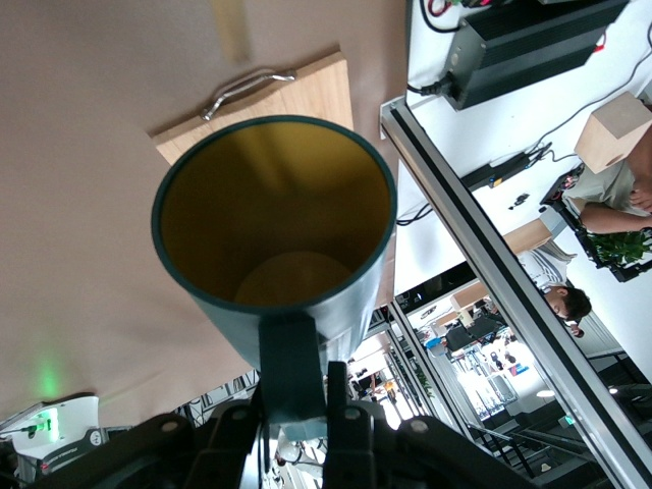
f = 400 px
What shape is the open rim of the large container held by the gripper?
The rim is round.

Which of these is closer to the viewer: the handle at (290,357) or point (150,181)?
the handle at (290,357)

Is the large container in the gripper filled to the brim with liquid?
No, it is not filled to the brim.

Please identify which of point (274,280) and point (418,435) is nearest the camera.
point (418,435)

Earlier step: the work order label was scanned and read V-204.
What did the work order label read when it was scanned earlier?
The work order label read V-204.

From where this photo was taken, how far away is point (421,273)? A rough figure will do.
62 inches

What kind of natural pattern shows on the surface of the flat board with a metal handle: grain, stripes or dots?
Grain

